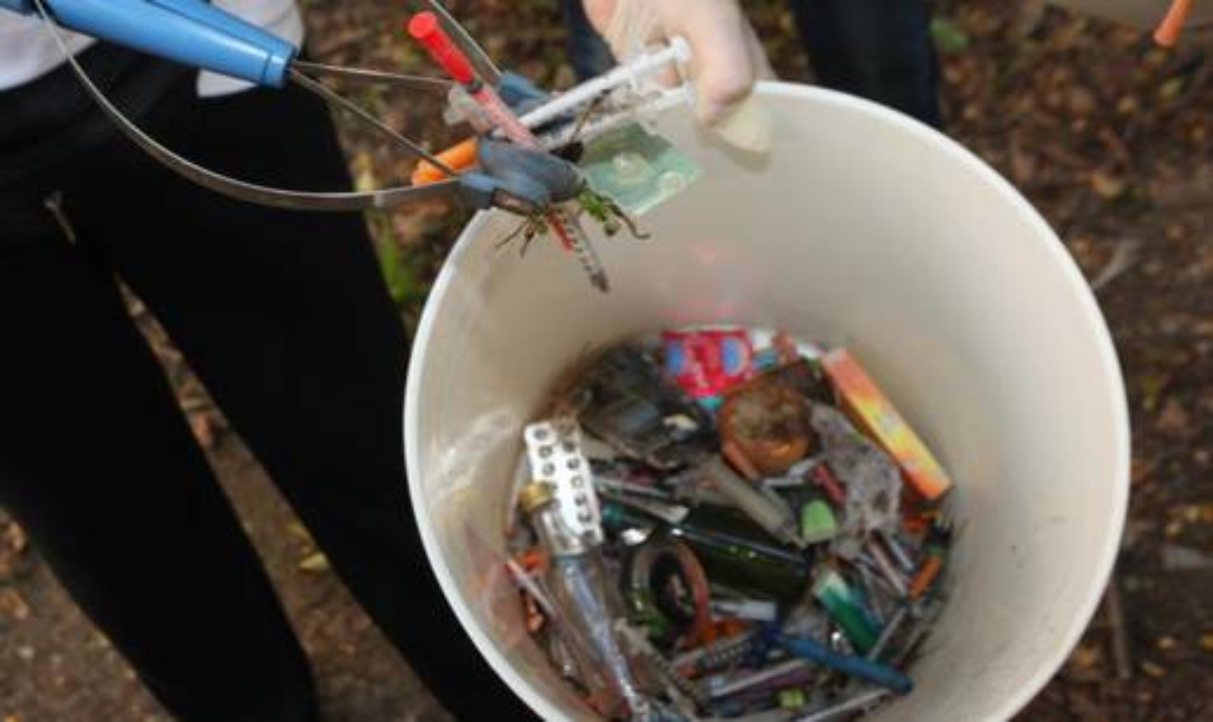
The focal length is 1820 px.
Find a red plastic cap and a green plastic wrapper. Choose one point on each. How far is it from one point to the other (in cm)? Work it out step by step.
Red plastic cap: at (440, 48), depth ≈ 81.3 cm
Green plastic wrapper: at (638, 168), depth ≈ 91.1 cm
Difference across the image ≈ 10.0 cm
Depth difference = 91.1 - 81.3 = 9.8 cm
Straight-line distance = √(difference across the image² + depth difference²) = √(10.0² + 9.8²) = 14.0 cm
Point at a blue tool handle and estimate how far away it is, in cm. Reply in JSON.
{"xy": [847, 664], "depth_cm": 103.4}
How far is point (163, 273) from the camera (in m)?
0.966
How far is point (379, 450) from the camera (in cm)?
105.7
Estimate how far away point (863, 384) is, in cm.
112.2
